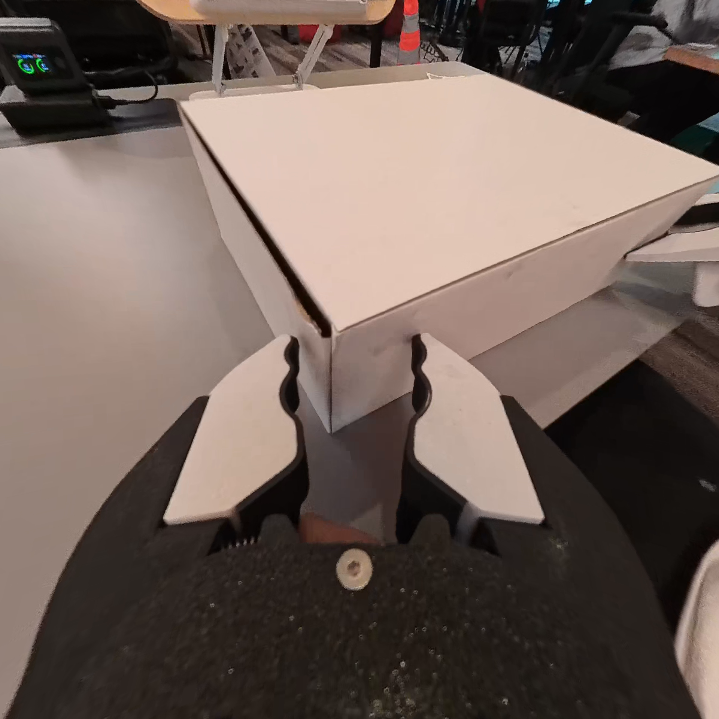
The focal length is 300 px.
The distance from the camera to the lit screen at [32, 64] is 0.370m.
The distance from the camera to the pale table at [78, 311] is 0.234m.
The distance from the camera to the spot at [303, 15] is 0.362m.
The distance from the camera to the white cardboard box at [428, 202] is 0.157m.
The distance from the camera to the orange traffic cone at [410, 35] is 1.495m.
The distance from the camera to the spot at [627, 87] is 1.481m.
